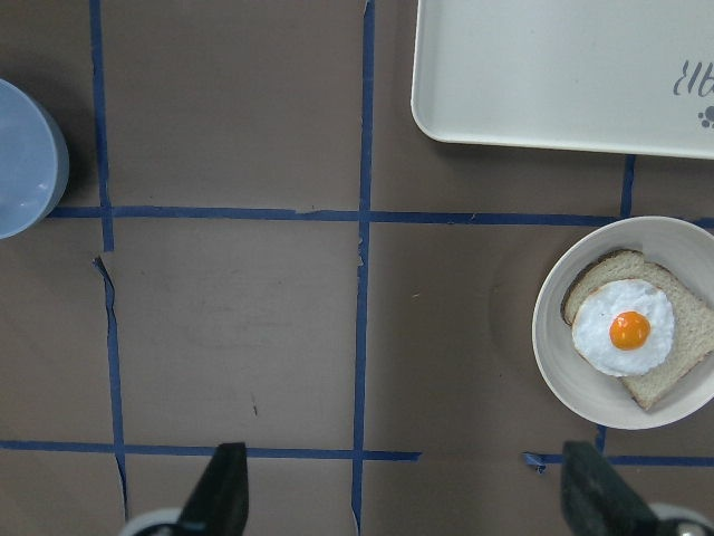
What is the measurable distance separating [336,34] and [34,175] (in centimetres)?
29.9

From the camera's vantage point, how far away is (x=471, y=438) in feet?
1.69

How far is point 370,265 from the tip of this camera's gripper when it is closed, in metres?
0.33

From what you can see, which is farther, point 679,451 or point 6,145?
point 679,451

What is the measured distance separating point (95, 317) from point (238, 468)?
423mm

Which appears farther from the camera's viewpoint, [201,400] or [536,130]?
[201,400]

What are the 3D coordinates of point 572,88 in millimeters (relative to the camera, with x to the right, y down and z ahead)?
(188, -160, 457)

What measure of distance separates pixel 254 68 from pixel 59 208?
0.22 metres

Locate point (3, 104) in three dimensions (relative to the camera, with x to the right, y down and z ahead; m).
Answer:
(-0.307, -0.143, 0.444)

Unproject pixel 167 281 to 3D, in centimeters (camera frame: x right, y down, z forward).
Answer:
(-18.2, 1.1, 49.0)

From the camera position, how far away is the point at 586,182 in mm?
473

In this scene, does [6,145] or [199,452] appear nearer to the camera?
[6,145]

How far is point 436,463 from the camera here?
0.52 meters

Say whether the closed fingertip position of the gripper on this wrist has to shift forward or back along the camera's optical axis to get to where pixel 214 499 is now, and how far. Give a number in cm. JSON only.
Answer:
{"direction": "back", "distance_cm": 4.4}

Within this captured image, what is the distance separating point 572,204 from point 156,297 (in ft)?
1.31

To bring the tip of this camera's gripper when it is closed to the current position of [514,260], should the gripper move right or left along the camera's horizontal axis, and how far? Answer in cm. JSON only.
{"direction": "right", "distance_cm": 13.3}

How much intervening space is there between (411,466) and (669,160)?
37.9cm

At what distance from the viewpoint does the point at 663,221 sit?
454mm

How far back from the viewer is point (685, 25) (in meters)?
0.45

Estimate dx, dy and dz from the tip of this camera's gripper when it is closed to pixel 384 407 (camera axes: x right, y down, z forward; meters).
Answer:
(0.012, 0.077, 0.349)

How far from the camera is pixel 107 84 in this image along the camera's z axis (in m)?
0.46

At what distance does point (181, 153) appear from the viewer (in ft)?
1.54

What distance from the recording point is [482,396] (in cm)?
50.7

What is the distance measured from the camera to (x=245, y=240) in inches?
19.04

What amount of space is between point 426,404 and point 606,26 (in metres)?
0.38
